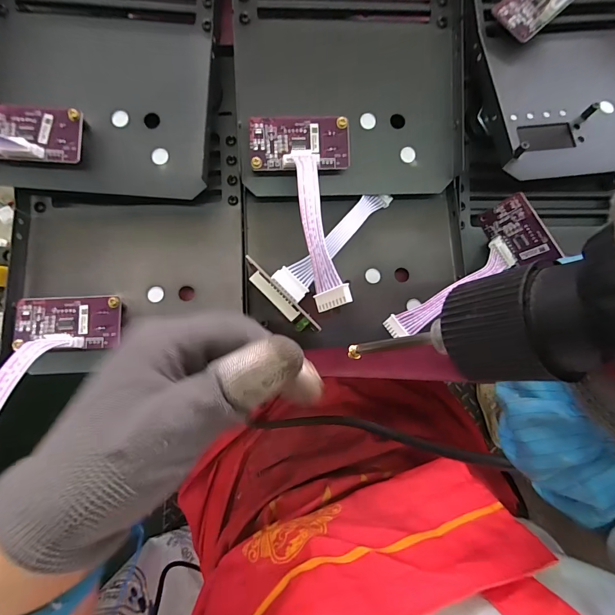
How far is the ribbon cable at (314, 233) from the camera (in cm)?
20.1
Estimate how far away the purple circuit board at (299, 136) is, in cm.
23.6
